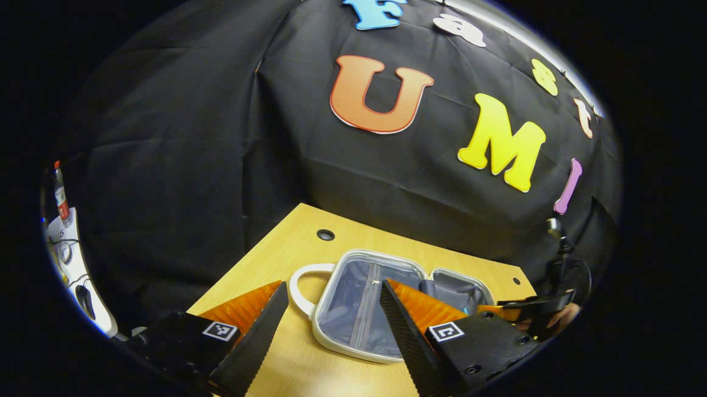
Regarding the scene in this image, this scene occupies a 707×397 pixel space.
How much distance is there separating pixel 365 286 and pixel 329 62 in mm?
712

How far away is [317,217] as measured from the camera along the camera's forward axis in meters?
0.60

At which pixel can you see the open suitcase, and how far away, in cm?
[341, 340], 19.2 cm

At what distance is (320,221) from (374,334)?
0.42m

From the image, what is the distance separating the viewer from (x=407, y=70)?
467 mm

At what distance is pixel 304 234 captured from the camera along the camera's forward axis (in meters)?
0.50

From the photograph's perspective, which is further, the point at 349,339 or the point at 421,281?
the point at 421,281

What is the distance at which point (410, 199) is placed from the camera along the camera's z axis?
1.950 feet

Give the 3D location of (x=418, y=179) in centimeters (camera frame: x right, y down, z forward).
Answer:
(20.0, -6.6, 57.1)

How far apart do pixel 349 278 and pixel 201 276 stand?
617 mm

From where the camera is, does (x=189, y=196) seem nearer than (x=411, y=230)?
Yes

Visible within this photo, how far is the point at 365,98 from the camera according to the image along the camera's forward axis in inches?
20.22

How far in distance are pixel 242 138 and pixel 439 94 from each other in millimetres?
639

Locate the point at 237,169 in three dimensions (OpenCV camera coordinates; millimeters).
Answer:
(-375, -111, 542)

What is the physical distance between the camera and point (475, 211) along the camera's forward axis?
567 millimetres

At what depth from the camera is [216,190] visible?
498 mm

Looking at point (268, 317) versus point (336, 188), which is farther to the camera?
point (336, 188)

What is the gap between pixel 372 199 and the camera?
612mm
